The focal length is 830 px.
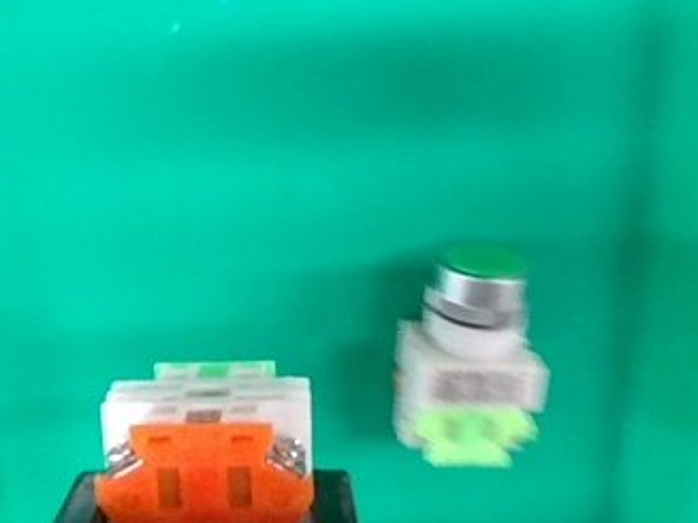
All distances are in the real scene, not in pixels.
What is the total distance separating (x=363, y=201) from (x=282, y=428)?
0.113 meters

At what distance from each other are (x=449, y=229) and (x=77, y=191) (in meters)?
0.112

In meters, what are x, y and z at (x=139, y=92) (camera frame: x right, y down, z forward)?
(-0.059, -0.048, 0.229)

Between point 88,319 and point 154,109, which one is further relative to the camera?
point 88,319

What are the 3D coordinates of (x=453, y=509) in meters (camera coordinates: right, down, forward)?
(0.036, 0.087, 0.298)

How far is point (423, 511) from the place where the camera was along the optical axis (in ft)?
0.972

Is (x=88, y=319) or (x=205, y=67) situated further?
(x=88, y=319)

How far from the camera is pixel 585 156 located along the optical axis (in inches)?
9.96

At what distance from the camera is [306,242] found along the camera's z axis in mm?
253

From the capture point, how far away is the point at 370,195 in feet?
0.819

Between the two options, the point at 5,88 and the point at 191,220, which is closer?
the point at 5,88

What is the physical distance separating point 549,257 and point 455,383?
5.2cm

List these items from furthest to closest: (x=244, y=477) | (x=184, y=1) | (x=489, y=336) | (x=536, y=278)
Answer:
(x=536, y=278)
(x=489, y=336)
(x=184, y=1)
(x=244, y=477)

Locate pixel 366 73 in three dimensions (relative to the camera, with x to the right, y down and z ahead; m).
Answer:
(0.004, -0.053, 0.235)

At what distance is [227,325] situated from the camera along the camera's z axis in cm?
26.0

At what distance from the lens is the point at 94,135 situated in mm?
232

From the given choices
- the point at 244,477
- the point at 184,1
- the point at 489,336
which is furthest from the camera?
the point at 489,336

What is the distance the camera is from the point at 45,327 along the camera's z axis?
252 millimetres

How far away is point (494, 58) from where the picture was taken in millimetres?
238

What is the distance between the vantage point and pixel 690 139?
243 millimetres

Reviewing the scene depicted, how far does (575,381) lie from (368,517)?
0.281 feet

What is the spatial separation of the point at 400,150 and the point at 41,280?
116mm

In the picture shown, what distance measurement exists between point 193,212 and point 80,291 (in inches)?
1.72
